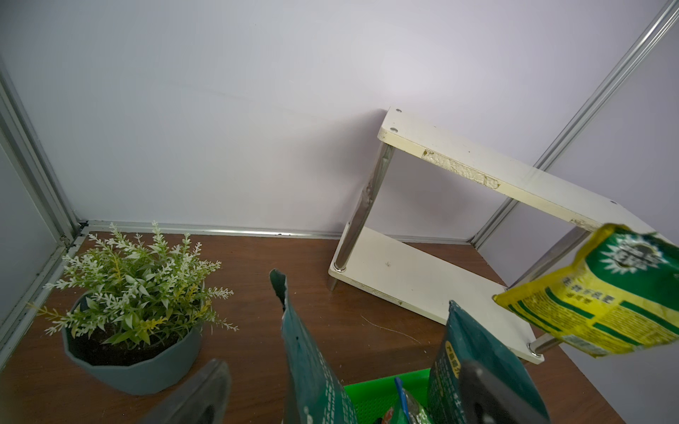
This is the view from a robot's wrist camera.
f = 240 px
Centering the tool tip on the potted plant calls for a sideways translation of 20.7 centimeters to the left.
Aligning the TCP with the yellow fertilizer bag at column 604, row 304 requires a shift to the right.
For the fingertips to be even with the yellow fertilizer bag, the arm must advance 14.9 centimeters.
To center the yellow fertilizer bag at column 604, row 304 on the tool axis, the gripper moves 31.0 centimeters to the right and 11.0 centimeters down.
